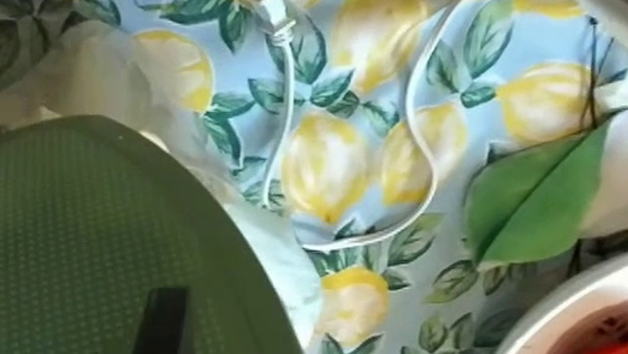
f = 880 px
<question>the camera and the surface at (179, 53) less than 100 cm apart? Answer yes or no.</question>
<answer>yes</answer>
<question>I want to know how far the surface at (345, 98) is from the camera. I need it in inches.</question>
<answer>24.5 in</answer>
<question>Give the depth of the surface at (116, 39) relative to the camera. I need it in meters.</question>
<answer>0.538 m</answer>
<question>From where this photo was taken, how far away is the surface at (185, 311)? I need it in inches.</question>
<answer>5.6 in</answer>
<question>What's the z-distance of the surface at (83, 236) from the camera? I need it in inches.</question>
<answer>10.6 in</answer>
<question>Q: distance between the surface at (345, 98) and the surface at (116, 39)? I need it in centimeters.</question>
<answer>16.9 cm</answer>
